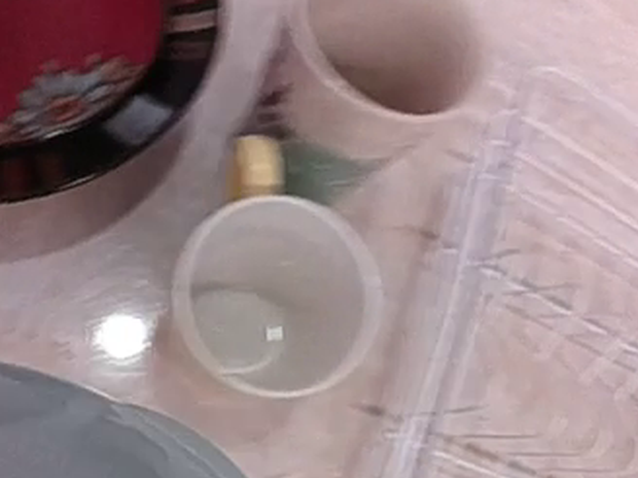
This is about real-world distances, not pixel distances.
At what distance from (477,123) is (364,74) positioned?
0.118 metres

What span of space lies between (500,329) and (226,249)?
190mm

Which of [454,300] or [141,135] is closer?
[141,135]

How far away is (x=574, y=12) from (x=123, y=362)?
0.438 meters

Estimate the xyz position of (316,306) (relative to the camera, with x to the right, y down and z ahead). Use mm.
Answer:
(-1, 31, 319)

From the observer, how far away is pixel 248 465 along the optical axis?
33.8 cm

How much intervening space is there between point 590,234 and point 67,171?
34.2 centimetres

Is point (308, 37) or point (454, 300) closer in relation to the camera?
point (308, 37)

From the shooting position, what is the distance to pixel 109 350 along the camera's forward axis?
334mm

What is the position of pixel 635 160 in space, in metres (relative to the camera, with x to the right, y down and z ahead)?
(0.243, -0.065, 0.492)

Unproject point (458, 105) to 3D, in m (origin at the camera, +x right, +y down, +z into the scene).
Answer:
(0.056, -0.055, 0.274)

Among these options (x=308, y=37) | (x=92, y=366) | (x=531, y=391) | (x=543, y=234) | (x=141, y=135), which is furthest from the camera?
(x=543, y=234)

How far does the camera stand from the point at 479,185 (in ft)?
1.426

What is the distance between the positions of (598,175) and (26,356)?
0.396 meters

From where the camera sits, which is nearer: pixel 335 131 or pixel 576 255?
pixel 335 131

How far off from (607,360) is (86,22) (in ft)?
1.247

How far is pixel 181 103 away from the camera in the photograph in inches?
12.43

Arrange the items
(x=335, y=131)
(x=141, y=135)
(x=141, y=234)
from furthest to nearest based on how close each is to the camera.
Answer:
(x=141, y=234), (x=141, y=135), (x=335, y=131)

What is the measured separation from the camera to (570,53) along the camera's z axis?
1.648 feet

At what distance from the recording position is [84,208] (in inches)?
13.85

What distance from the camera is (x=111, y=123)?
310 millimetres

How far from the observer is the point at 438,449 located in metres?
0.373

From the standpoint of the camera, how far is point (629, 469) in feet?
1.350
